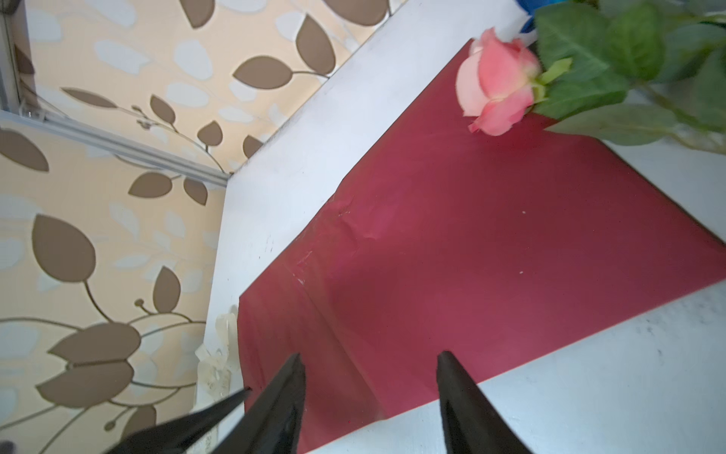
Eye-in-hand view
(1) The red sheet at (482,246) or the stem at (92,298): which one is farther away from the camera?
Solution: stem
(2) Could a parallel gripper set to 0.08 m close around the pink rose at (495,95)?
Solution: Yes.
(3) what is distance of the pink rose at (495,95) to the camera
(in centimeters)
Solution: 20.4
